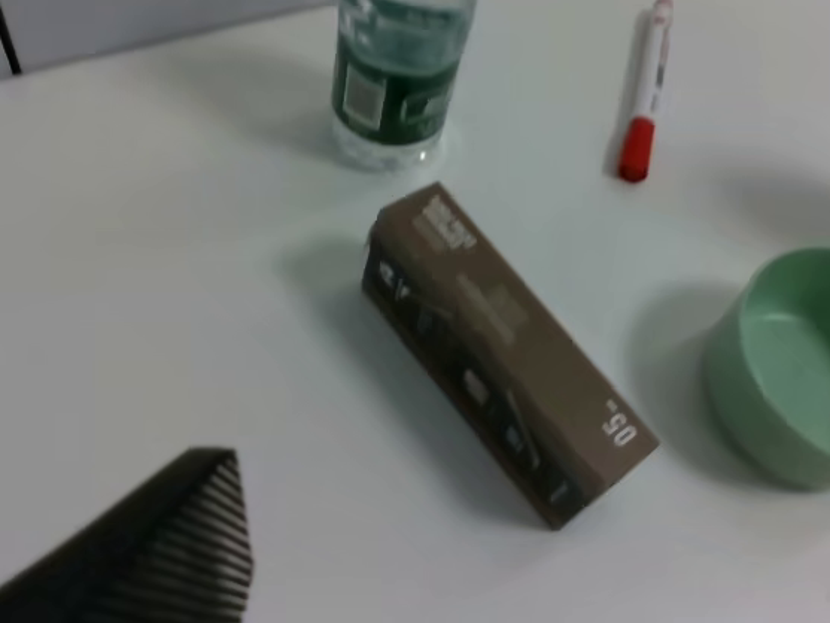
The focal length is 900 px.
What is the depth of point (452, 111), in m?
0.497
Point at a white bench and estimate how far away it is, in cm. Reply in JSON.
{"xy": [179, 285], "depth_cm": 39.7}
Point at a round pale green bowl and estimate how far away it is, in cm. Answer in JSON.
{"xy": [777, 418], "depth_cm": 39.2}
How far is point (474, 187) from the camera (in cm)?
47.2
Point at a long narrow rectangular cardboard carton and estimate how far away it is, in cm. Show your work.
Position in the image: (507, 350)
Edge pixels: (379, 213), (608, 488)
Size in pixels = sqrt((608 - 379)^2 + (488 - 213)^2) = 358 px
Real size: about 14.8 cm
Distance = focal length * real size / size in pixels = 900 * 14.8 / 358 = 37.2 cm
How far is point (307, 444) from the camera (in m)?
0.372
